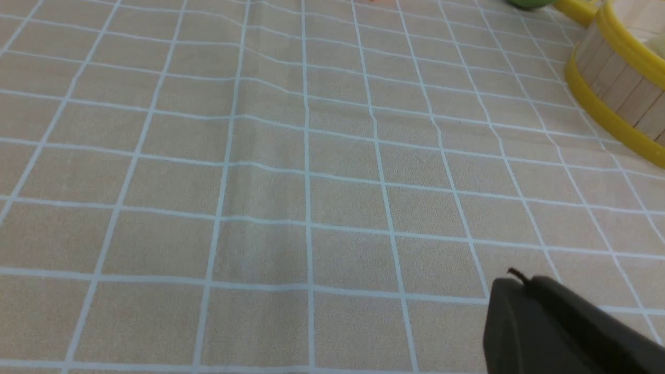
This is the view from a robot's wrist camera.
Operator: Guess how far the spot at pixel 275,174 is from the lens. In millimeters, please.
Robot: ~283 mm
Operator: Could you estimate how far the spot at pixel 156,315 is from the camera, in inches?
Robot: ~8.2 in
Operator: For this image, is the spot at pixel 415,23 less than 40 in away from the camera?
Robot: Yes
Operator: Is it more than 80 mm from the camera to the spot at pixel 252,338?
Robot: Yes
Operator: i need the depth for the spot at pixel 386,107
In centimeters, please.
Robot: ~36.2 cm
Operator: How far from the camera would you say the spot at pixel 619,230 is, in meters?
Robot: ~0.325 m
